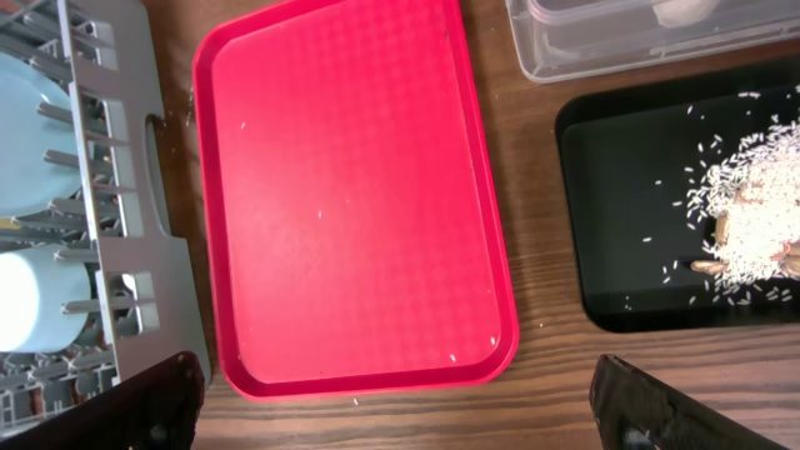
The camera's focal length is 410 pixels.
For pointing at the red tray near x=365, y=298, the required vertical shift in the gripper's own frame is down.
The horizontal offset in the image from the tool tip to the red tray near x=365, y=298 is 3.2 cm left.
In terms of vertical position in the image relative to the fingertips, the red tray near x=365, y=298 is further up.
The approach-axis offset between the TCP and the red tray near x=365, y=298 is 25.8 cm.
